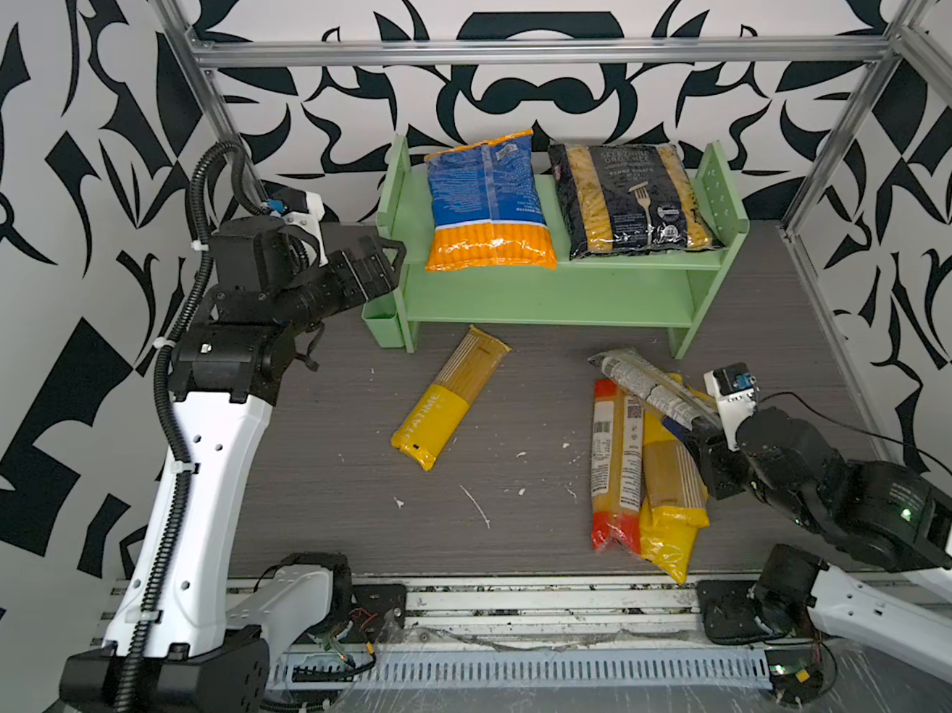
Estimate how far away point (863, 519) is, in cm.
46.6
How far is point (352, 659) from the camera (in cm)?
71.6
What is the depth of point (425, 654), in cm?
72.2
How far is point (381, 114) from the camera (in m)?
1.064
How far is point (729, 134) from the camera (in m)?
1.104
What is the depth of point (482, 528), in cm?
83.3
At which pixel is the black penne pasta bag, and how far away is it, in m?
(633, 198), 0.801 m
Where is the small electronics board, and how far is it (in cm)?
(795, 676), 71.0 cm
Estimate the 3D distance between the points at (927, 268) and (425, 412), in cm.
84.2
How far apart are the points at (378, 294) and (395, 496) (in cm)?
40.6
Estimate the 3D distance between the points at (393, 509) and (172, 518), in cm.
49.7
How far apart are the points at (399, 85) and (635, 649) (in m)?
0.973
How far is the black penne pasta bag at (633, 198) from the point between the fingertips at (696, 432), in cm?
33.6
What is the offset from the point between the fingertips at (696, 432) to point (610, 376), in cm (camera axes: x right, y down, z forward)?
-8.9, -5.2, 12.9
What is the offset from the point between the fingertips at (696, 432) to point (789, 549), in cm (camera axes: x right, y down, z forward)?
10.4, 13.7, -3.5
